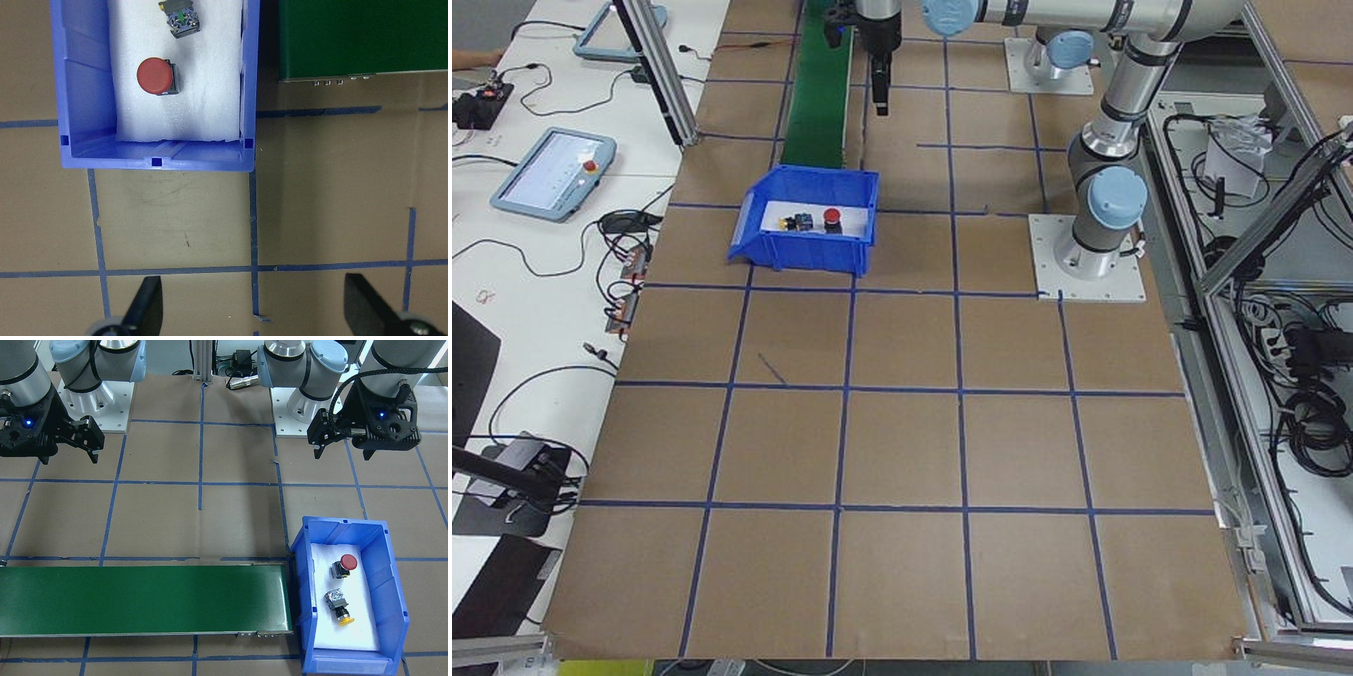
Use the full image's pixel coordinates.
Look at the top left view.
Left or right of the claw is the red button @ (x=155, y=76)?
That's left.

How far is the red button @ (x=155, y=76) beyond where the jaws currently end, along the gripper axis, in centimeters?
Roughly 20.3 centimeters.

